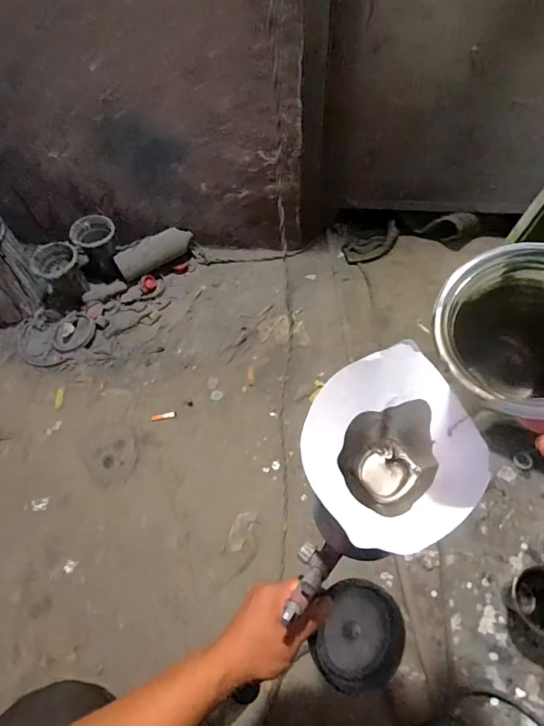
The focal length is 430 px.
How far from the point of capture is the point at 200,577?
2.385 ft

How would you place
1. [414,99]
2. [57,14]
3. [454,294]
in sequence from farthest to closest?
[414,99], [57,14], [454,294]

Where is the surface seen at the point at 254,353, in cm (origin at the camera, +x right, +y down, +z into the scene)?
(-3.9, -2.1, 93.7)

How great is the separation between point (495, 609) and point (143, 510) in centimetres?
61.4

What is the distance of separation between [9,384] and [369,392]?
2.970 feet

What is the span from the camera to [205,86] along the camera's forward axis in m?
0.78

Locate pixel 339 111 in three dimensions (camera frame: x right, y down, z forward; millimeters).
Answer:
(137, -508, 864)

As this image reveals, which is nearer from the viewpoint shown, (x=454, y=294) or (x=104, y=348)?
(x=454, y=294)

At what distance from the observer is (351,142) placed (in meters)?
0.93

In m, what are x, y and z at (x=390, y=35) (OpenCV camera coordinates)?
(0.214, -0.590, 0.770)

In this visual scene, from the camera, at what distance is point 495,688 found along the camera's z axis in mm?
642

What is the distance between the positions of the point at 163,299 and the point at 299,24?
23.60 inches

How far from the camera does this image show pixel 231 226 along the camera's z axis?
1045 millimetres

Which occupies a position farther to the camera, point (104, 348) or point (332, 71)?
point (104, 348)

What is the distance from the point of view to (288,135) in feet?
2.60

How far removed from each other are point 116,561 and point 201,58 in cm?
88.1

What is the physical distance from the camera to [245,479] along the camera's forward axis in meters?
0.79

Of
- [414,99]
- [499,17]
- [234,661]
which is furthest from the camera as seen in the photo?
[414,99]

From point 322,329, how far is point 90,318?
1.733 ft

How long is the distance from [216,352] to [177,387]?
0.12 meters

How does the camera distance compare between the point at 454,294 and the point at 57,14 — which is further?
the point at 57,14

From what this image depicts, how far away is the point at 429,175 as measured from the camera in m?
1.01

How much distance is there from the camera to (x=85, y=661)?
681 millimetres
